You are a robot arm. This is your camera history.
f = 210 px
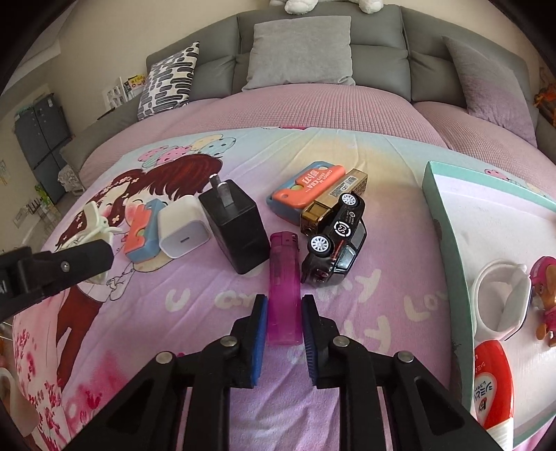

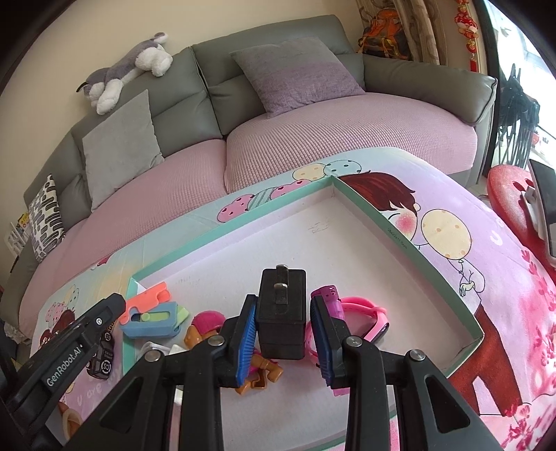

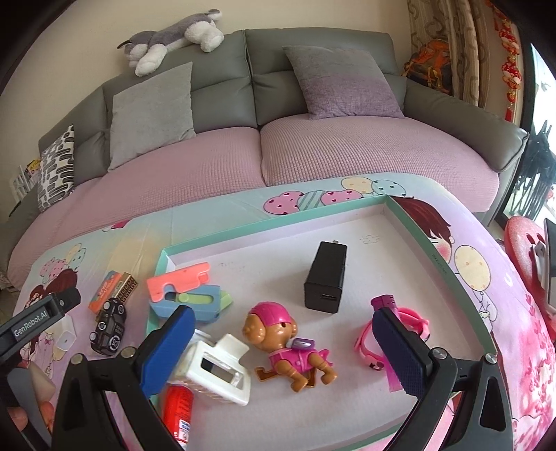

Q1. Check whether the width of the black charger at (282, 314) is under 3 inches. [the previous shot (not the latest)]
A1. Yes

